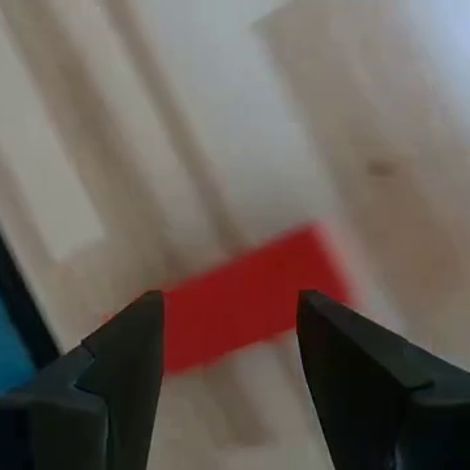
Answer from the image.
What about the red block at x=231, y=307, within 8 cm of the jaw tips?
yes
